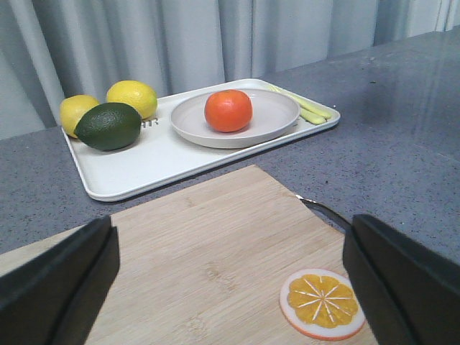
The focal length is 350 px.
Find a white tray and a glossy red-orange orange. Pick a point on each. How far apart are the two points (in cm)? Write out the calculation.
White tray: pixel (162, 158), depth ≈ 47.0 cm
Glossy red-orange orange: pixel (228, 107), depth ≈ 48.5 cm
Gap across the image ≈ 11.3 cm
Depth gap = 48.5 - 47.0 = 1.5 cm
Straight-line distance = √(gap across the image² + depth gap²) = √(11.3² + 1.5²) = 11.4 cm
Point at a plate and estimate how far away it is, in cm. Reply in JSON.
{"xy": [275, 111], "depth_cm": 59.2}
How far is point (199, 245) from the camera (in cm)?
30.7
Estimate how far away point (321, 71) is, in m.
0.785
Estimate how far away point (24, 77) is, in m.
0.554
